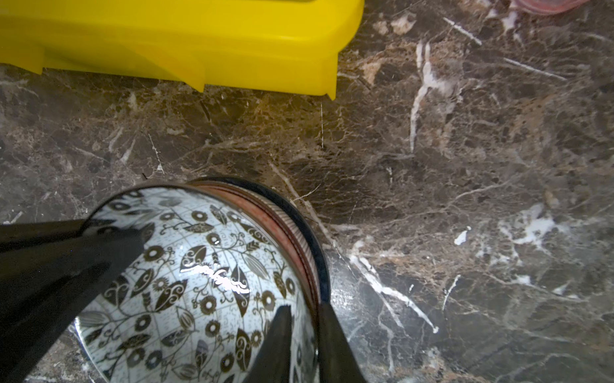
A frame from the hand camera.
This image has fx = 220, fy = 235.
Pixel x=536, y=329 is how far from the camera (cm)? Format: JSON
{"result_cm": 15.8}
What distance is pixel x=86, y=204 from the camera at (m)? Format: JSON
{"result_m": 0.203}
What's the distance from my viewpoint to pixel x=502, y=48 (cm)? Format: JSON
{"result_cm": 14.8}
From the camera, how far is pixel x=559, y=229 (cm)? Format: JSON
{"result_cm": 15.1}
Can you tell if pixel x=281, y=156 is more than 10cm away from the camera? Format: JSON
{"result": true}
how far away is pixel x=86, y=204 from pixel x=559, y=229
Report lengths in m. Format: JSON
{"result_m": 0.378}
